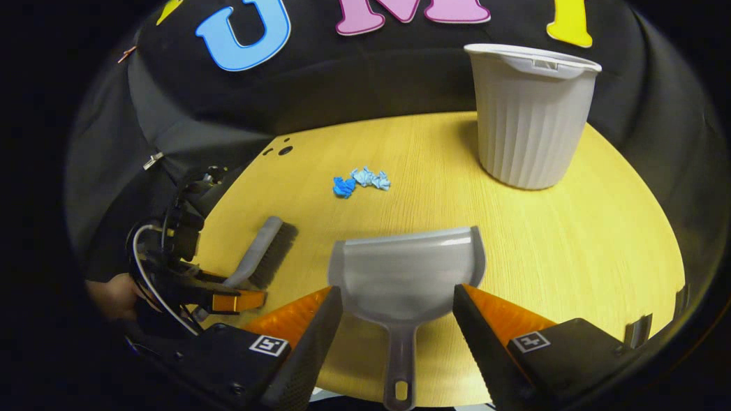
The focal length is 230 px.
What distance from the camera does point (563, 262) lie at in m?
0.204

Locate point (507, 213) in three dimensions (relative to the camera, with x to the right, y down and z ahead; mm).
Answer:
(216, 18, 294)

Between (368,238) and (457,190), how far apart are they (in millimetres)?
181

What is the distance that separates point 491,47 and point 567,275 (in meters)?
0.482

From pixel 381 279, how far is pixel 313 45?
647 mm

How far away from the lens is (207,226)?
49.8 centimetres

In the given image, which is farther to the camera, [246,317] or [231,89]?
[231,89]

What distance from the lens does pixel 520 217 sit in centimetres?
28.1

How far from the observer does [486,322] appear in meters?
0.087

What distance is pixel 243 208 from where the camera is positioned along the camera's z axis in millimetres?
504

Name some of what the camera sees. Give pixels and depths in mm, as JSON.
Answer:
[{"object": "white ribbed garbage bin", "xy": [530, 118], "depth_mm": 215}, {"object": "grey dustpan", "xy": [404, 279], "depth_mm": 269}, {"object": "broom", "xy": [261, 255], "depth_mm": 326}]

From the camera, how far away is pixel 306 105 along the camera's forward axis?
634 mm

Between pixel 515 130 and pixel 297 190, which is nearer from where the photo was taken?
pixel 515 130

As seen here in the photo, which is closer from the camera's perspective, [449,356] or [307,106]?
[449,356]

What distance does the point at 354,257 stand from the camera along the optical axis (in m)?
0.310

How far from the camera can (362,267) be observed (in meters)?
0.297

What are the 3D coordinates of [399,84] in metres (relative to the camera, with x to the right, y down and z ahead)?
(0.086, -0.379, 0.530)

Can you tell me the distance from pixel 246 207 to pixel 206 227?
0.157 m
